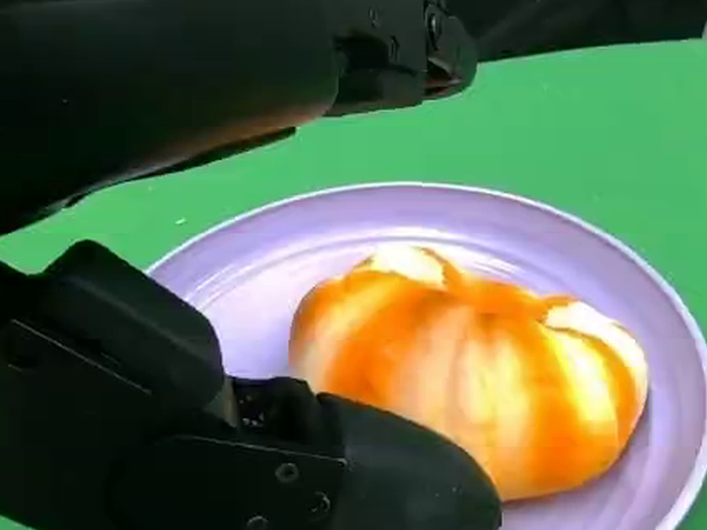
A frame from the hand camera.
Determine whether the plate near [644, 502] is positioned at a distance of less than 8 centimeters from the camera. no
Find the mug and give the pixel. not visible
